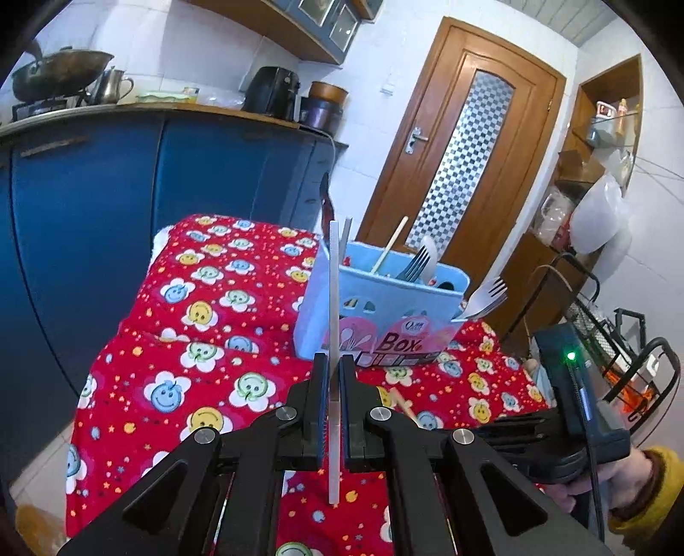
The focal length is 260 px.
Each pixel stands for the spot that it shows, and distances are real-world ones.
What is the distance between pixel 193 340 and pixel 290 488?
169 mm

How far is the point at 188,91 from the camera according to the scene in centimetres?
73.1

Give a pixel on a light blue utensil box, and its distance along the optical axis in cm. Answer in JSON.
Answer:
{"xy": [385, 312], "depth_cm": 23.6}

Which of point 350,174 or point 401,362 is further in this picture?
point 350,174

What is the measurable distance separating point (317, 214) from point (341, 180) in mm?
269

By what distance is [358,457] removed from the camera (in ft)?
0.216

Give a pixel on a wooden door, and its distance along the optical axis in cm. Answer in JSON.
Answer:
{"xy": [462, 141], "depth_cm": 122.6}

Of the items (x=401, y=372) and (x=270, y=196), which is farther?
(x=270, y=196)

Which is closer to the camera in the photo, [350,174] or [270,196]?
[270,196]

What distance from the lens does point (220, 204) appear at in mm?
778

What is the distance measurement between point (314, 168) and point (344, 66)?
0.795 metres

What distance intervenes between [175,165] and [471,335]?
0.758 metres

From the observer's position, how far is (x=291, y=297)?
1.089 feet

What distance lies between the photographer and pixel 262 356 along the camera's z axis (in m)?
0.240

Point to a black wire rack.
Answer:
(633,372)

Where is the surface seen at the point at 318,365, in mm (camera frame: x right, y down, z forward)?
(-7, 31, 109)

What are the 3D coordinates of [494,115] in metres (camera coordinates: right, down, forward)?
(0.927, -1.039, 1.073)

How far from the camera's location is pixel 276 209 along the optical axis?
1.155m

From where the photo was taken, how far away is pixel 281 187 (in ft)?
3.589

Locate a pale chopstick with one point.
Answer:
[334, 291]

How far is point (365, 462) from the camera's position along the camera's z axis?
6.6 cm
